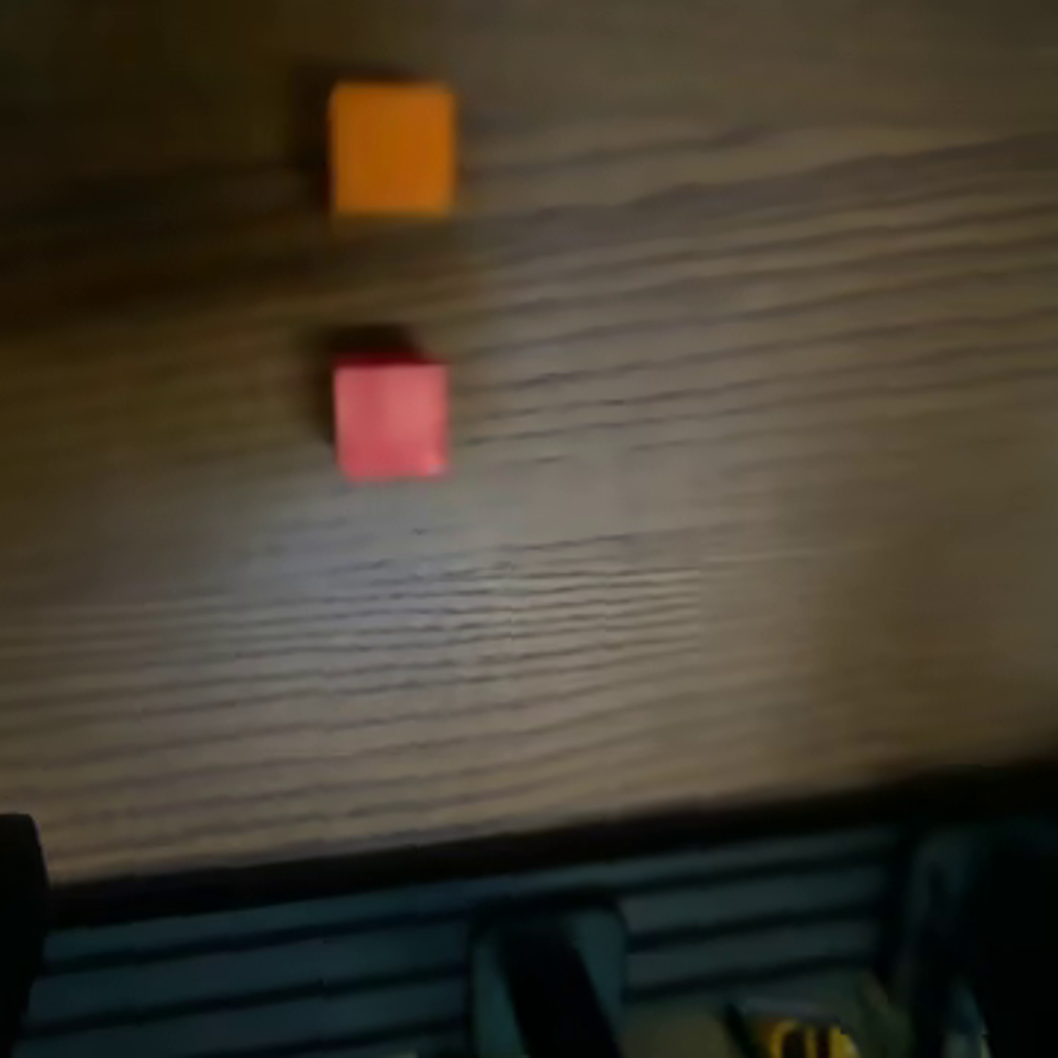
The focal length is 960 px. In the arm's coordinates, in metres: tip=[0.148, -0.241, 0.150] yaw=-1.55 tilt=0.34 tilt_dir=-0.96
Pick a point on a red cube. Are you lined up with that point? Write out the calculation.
Red cube: pixel (389, 383)
Spot straight below the gripper: (353, 498)
Gap right in the image ~ 0.008 m
Gap up in the image ~ 0.034 m
Image right, in the arm's axes = (cos(yaw), sin(yaw)) = (cos(-1.55), sin(-1.55)) = (0.021, -1.000)
Image up, in the arm's axes = (-sin(yaw), cos(yaw)) = (1.000, 0.021)
Move = gap right * image right + gap up * image up = 0.008 * (0.021, -1.000) + 0.034 * (1.000, 0.021) = (0.034, -0.007) m
Goal = tip + move = (0.148, -0.241) + (0.034, -0.007) = (0.182, -0.248) m
Length of the move = sqrt(0.034**2 + (-0.007)**2) = 0.035 m
Lined up (within 0.02 m)? 0.035 >= 0.02, so no
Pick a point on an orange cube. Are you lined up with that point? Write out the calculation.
Orange cube: pixel (389, 119)
Spot straight below the gripper: (353, 498)
Gap right in the image ~ 0.010 m
Gap up in the image ~ 0.090 m
Image right, in the arm's axes = (cos(yaw), sin(yaw)) = (cos(-1.55), sin(-1.55)) = (0.021, -1.000)
Image up, in the arm's axes = (-sin(yaw), cos(yaw)) = (1.000, 0.021)
Move = gap right * image right + gap up * image up = 0.010 * (0.021, -1.000) + 0.090 * (1.000, 0.021) = (0.090, -0.008) m
Goal = tip + move = (0.148, -0.241) + (0.090, -0.008) = (0.238, -0.249) m
Length of the move = sqrt(0.090**2 + (-0.008)**2) = 0.090 m
Lined up (within 0.02 m)? 0.090 >= 0.02, so no
